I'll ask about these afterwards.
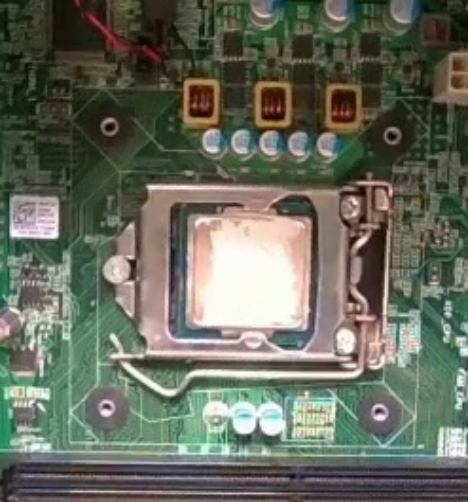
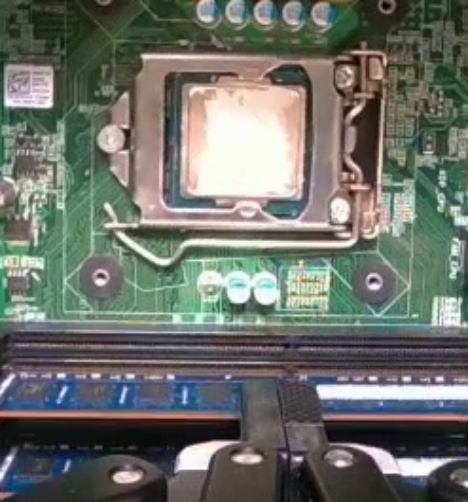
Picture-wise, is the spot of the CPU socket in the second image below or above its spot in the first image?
Above.
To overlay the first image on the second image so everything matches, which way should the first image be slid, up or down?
Up.
